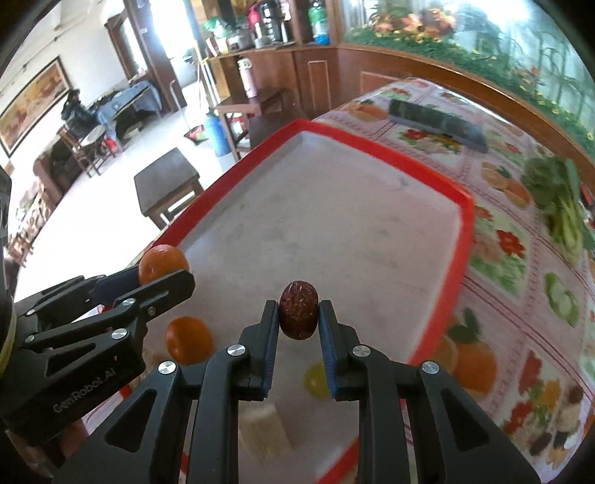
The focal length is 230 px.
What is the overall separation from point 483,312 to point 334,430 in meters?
0.14

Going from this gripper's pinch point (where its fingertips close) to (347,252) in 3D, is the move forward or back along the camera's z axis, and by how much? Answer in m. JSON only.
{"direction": "forward", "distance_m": 0.041}

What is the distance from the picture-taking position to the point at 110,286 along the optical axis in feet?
0.36

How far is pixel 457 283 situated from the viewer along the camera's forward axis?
0.12 m

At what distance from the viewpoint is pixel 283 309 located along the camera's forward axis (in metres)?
0.12

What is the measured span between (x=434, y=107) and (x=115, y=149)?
360.9 cm

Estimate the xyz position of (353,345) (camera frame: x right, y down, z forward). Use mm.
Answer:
(23, 39, 84)

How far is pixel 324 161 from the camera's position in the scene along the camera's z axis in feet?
0.74

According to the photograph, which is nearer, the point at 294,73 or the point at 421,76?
the point at 421,76

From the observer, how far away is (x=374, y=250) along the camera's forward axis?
0.552 ft

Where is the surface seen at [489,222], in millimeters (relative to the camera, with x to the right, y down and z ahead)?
(197, -27, 170)

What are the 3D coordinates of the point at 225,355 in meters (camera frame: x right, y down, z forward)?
(-0.026, 0.039, 0.075)

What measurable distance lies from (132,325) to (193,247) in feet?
0.39

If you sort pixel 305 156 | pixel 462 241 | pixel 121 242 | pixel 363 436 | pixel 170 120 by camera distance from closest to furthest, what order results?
pixel 363 436, pixel 462 241, pixel 305 156, pixel 121 242, pixel 170 120

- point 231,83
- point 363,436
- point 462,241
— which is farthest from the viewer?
point 231,83

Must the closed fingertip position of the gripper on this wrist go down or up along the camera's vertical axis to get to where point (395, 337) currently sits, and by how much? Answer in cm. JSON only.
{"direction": "down", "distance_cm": 2.2}

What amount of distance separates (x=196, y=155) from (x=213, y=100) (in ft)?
1.69

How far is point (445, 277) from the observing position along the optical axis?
14.0 centimetres

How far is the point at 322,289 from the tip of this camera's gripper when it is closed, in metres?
0.03

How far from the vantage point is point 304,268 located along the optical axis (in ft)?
0.55

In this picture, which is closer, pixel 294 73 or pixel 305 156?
pixel 305 156

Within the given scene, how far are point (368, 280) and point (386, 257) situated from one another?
0.03m

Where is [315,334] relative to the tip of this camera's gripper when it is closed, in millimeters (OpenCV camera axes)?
(12, 20, 12)

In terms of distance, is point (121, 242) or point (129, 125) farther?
point (129, 125)

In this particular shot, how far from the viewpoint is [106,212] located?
1.56 m

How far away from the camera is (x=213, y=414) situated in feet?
0.16

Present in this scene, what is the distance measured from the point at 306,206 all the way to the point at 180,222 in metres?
0.11
